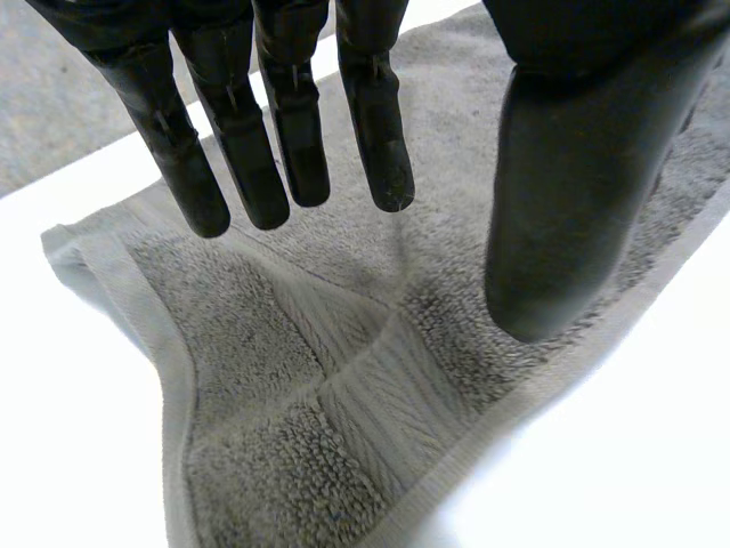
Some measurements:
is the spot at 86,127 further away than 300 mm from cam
Yes
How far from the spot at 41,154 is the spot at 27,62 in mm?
109
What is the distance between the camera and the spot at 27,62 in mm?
540
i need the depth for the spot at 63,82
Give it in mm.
565
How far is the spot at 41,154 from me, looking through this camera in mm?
578
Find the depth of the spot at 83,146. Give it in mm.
602
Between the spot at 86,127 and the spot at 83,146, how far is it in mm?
26
